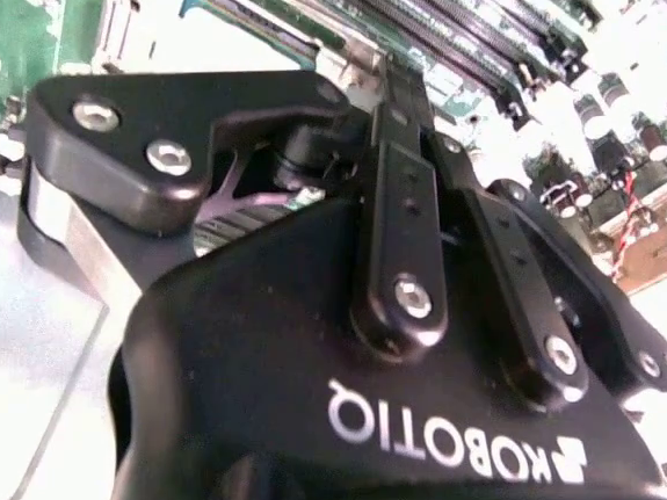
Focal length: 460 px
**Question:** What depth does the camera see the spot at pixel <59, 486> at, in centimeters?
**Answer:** 14.9

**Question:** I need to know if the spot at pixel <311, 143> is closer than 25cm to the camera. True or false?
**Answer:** true

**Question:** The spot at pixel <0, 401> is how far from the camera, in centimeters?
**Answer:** 15.3

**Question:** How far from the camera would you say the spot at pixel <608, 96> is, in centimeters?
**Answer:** 14.9

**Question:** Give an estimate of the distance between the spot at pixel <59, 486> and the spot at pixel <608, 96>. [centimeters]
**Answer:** 21.9

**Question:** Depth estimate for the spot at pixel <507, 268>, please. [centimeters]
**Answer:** 7.8

